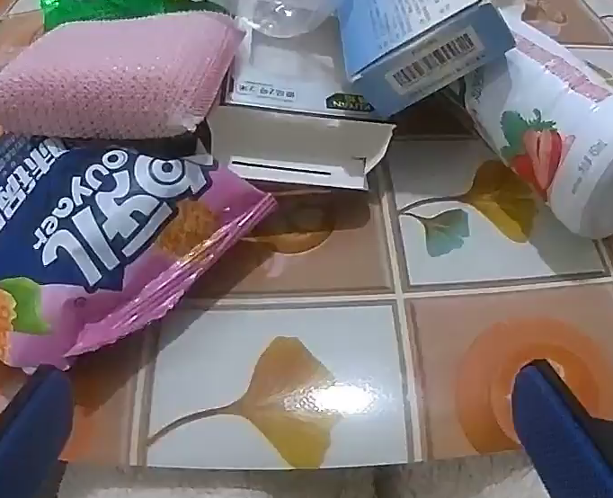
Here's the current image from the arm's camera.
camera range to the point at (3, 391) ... 195 millimeters
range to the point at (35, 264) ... 184 millimeters
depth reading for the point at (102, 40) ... 214 millimeters
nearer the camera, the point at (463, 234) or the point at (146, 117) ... the point at (146, 117)
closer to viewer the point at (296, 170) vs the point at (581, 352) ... the point at (581, 352)
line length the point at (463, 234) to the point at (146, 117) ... 143 millimeters
